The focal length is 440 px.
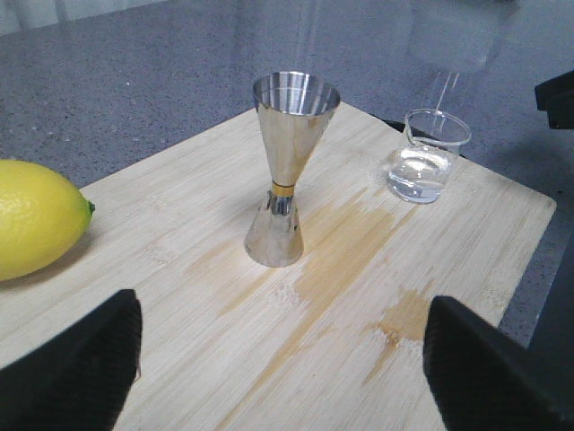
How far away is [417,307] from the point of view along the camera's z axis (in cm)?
27.8

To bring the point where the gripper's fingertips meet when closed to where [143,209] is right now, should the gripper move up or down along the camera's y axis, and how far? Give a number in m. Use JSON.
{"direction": "up", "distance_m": 0.024}

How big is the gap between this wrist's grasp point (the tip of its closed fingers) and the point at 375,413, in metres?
0.139

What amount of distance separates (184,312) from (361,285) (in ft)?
0.369

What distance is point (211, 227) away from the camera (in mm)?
310

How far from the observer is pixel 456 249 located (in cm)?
32.4

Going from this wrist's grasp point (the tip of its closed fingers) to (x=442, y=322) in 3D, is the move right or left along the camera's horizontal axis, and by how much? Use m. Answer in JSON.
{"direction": "right", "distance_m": 0.038}

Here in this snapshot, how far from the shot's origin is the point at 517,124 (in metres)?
0.529

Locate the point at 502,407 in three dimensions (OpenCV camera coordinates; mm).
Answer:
(40, 38, 82)

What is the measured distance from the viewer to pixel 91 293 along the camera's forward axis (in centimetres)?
25.6

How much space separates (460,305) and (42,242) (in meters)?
0.213

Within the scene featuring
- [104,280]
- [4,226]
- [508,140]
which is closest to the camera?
[4,226]

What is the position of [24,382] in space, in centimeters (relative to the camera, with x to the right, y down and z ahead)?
(-4.1, 2.9, 6.9)

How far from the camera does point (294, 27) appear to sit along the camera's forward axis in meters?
0.682

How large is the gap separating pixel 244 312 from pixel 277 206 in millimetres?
66

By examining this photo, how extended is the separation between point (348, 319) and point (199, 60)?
0.403 metres

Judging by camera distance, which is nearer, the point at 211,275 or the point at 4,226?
the point at 4,226

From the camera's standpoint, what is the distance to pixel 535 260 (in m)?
0.350

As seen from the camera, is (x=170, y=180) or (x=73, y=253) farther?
(x=170, y=180)

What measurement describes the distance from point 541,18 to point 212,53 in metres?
0.702

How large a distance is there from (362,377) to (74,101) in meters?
0.378

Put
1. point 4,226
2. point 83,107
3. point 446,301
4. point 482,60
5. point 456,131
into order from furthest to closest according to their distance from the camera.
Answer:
1. point 482,60
2. point 83,107
3. point 456,131
4. point 4,226
5. point 446,301

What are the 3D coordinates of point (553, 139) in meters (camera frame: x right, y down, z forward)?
(0.305, -0.066, 0.511)

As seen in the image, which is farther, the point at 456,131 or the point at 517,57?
the point at 517,57

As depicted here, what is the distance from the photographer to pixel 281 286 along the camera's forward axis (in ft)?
0.911

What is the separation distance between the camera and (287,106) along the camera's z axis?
0.808 feet

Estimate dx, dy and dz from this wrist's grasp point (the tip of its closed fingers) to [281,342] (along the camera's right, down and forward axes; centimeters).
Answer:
(-0.3, 4.8, 13.1)
